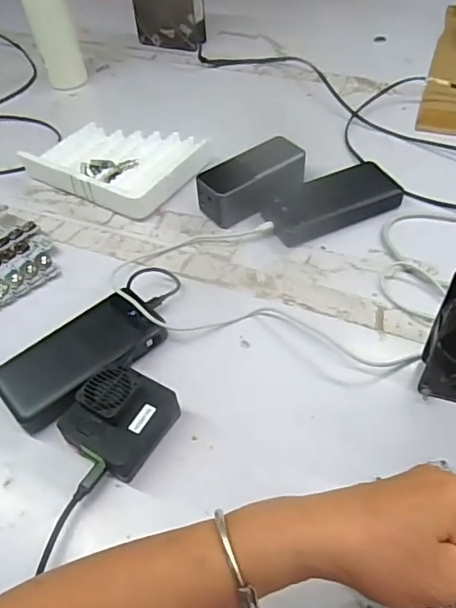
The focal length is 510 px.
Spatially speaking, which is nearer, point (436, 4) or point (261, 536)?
point (261, 536)

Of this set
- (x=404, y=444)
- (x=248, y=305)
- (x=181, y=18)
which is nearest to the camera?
(x=404, y=444)

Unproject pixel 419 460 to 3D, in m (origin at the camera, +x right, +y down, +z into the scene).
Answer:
(0.152, 0.125, 0.405)

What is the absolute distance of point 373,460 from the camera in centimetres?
40.4

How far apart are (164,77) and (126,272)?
47.2 centimetres

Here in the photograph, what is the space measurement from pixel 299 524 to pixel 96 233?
1.514 ft

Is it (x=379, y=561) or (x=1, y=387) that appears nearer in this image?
(x=379, y=561)

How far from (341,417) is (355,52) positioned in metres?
0.685

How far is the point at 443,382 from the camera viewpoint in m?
0.431

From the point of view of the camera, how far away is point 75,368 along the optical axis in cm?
45.4

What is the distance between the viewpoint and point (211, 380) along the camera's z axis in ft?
1.538

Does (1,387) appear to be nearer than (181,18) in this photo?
Yes

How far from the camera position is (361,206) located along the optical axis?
591mm

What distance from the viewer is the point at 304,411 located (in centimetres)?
43.9

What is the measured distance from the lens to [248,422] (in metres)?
0.438

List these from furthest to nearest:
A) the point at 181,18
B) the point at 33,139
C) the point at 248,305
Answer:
the point at 181,18 > the point at 33,139 > the point at 248,305

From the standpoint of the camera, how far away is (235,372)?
1.551 feet

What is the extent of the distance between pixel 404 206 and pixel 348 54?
404 millimetres

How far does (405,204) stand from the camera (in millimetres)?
599

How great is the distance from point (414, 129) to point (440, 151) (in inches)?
2.33

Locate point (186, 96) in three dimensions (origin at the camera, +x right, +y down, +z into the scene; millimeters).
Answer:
(-66, -328, 819)

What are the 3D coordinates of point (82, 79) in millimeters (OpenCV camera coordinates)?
(-247, -380, 877)

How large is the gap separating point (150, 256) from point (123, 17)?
695 millimetres
